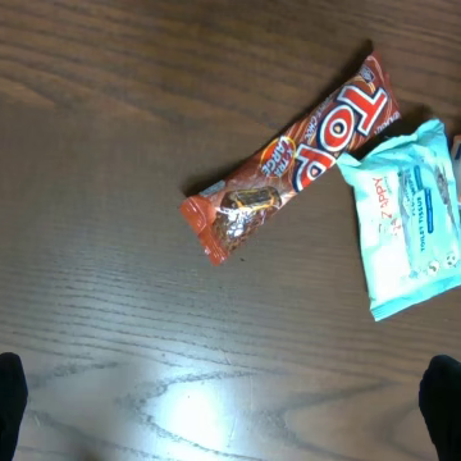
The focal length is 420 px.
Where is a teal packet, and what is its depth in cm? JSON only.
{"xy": [401, 179], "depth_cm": 27.9}
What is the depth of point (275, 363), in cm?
32.7
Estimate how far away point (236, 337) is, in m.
0.32
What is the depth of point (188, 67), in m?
0.29
